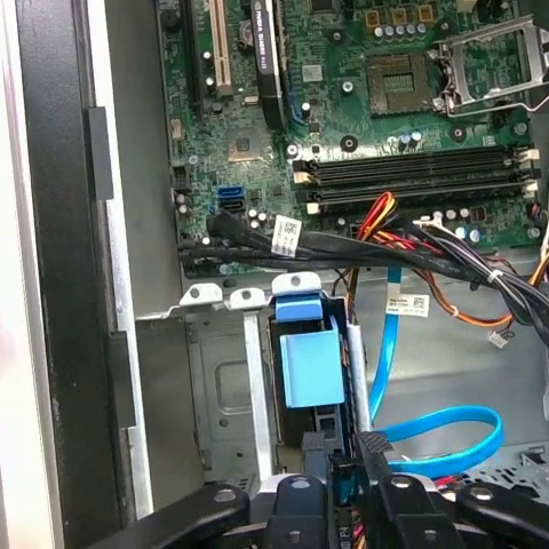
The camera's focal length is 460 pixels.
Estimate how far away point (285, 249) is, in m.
0.234
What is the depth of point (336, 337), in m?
0.163
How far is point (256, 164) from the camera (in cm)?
30.4
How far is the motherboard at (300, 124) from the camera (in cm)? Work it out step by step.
Actual span ≈ 24.3 cm
Edge pixels: (168, 124), (528, 124)
Span in the image = 528 − 168 = 360 px
Distance from the camera = focal length × actual span / span in the image = 460 × 24.3 / 360 = 31.1 cm
